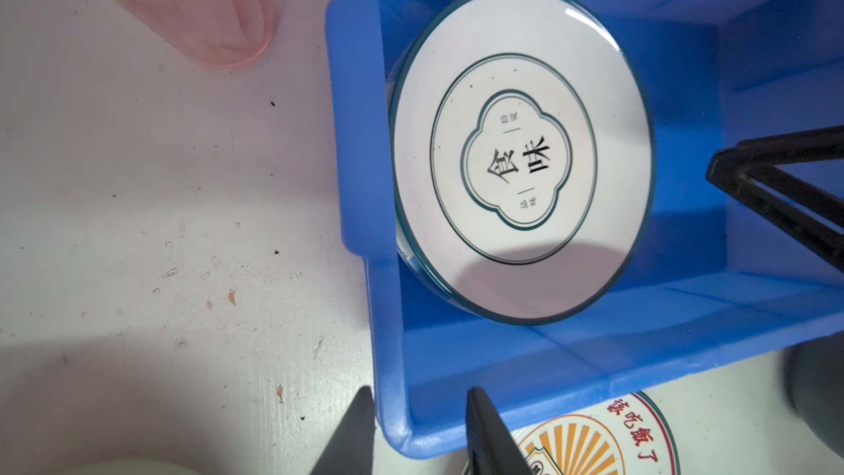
Along the approach vector, what's the offset from the TCP to the pink tumbler located at (197,8)?
8.9 cm or so.
In the gripper frame, what is the left/right and up/down move toward the pink tumbler located at (197,8)?
I'd say 8.6 cm to the left and 10.2 cm up.
